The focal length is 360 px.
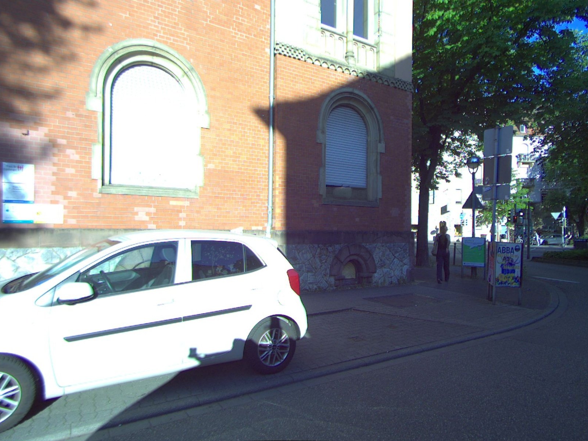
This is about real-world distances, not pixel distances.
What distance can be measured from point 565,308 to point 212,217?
7.30m

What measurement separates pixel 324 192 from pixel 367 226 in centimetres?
146

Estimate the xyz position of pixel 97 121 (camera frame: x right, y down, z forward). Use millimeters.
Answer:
(-3476, -1684, 6349)

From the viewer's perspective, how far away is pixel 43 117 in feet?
19.4

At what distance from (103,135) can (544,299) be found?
9.71 metres

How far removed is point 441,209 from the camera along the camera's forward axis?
51.4 meters

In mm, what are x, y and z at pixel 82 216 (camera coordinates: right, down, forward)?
(-3653, -73, 6197)

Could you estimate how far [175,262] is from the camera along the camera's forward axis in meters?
3.46

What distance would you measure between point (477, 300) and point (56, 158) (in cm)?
835

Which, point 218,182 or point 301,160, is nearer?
point 218,182

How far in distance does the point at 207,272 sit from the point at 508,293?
800 centimetres

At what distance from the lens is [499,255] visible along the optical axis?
7624 mm

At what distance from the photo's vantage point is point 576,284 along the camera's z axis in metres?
10.3

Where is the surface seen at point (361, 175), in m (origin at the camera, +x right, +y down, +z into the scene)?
(1.80, -1.15, 9.63)

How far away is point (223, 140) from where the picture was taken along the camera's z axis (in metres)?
7.55

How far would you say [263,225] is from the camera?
8.05 meters

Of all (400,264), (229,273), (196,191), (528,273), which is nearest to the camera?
(229,273)

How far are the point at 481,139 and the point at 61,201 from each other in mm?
8566

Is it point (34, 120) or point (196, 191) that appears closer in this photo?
point (34, 120)

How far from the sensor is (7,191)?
222 inches

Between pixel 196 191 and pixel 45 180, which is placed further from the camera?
pixel 196 191

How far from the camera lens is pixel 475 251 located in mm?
11393

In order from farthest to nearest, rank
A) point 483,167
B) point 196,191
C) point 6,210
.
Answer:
point 483,167 → point 196,191 → point 6,210
